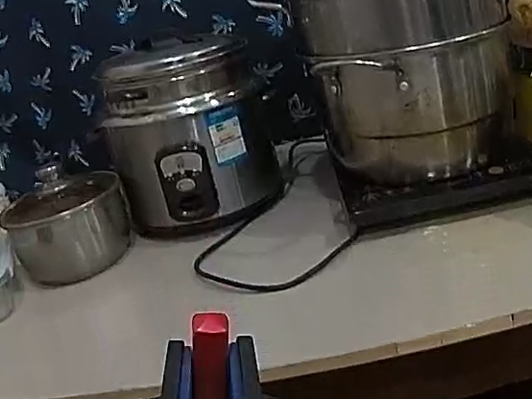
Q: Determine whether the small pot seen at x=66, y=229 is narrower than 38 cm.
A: Yes
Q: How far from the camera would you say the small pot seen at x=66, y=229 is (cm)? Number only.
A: 79.9
